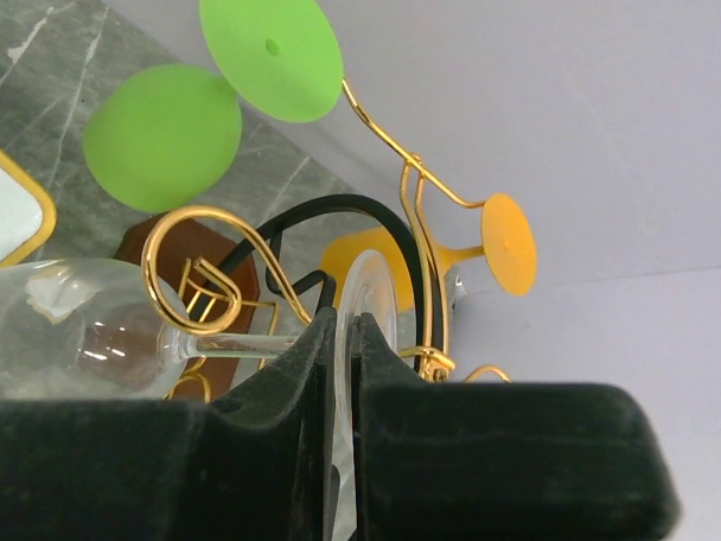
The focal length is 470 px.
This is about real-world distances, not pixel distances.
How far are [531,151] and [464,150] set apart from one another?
0.07m

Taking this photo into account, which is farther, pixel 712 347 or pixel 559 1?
pixel 712 347

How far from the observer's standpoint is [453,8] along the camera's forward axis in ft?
1.14

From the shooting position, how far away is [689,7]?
0.30 metres

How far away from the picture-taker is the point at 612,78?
370 millimetres

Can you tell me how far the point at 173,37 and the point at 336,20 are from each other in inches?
6.51

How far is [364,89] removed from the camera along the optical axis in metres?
0.45

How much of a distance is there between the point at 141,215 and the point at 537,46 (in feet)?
1.18

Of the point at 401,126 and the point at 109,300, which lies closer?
the point at 109,300

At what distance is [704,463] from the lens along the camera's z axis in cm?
47.5

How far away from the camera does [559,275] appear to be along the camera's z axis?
2.192 ft

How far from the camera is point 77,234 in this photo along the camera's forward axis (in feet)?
1.23

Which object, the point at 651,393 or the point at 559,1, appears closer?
the point at 559,1

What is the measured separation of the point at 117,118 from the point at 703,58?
15.93 inches

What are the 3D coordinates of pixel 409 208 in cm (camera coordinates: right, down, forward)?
(2.8, -3.6, 26.8)

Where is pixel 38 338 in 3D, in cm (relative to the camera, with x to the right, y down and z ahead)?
(-11.8, 2.5, 17.1)

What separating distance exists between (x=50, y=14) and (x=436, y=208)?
0.45m

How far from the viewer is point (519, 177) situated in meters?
0.51

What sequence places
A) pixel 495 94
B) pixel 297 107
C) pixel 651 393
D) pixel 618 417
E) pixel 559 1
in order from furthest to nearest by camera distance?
pixel 651 393, pixel 495 94, pixel 559 1, pixel 297 107, pixel 618 417

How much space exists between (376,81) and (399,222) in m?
0.22

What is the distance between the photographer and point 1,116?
0.35 metres

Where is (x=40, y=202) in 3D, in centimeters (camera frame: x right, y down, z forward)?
(-17.0, -3.6, 24.6)

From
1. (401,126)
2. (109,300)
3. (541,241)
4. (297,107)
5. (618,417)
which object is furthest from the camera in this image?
(541,241)
